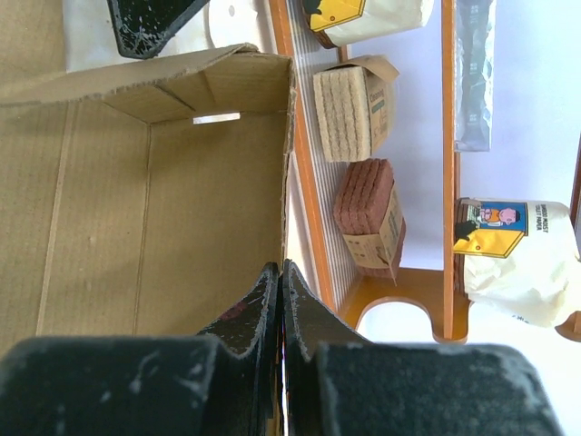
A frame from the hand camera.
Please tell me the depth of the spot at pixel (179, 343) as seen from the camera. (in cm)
3.4cm
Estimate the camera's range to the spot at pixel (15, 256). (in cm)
14.9cm
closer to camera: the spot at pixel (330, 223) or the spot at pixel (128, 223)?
the spot at pixel (128, 223)
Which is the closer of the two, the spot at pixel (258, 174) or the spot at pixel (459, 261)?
the spot at pixel (258, 174)
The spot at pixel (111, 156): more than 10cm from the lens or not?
yes
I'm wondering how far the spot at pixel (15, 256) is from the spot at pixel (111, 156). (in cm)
6.6cm
